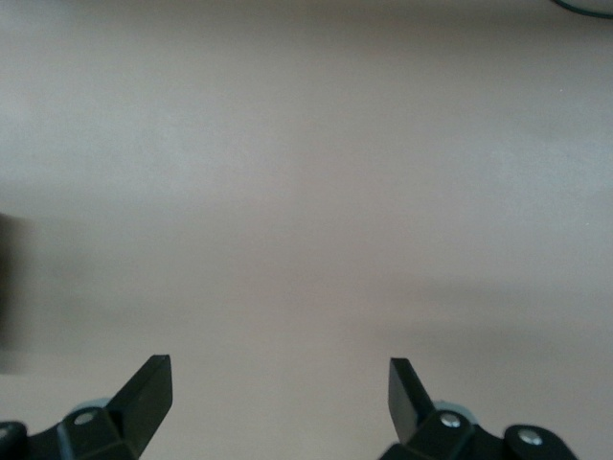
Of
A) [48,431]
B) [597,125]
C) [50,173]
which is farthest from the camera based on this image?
[50,173]

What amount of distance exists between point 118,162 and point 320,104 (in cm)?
31.2

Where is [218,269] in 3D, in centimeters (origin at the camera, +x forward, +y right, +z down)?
(55.6, -13.5, 5.7)

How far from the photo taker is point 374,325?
0.55 metres

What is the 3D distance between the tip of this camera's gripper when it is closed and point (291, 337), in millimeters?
407

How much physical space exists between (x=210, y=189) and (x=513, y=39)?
0.48m

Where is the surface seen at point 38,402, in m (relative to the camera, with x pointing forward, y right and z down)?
(0.587, -0.432, 0.274)

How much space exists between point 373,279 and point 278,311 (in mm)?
149

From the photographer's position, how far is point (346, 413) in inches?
22.08

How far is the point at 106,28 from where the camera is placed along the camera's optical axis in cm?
53.7

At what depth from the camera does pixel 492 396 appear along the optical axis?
54.7 cm

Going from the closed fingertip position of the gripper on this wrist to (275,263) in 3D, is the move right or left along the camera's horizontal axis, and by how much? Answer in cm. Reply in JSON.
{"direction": "left", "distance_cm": 3.9}

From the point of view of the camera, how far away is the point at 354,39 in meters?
0.52

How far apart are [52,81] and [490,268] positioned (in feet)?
2.31

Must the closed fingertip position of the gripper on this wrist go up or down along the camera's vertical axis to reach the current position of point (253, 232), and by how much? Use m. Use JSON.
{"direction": "up", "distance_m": 0.058}

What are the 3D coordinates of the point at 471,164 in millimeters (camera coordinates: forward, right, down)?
(525, 231, -95)

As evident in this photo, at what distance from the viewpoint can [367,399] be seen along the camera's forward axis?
1.829ft

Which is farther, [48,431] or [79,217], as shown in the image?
[79,217]

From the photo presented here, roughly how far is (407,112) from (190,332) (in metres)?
0.46

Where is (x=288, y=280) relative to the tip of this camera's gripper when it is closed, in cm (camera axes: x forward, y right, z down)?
(38.7, -1.9, 1.3)

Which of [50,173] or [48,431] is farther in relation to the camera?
[50,173]

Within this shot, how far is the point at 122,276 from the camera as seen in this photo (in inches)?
22.22

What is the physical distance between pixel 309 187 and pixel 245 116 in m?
0.14

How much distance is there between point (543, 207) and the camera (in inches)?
20.64

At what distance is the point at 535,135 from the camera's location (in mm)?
517

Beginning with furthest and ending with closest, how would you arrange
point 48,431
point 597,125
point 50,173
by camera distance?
1. point 50,173
2. point 597,125
3. point 48,431
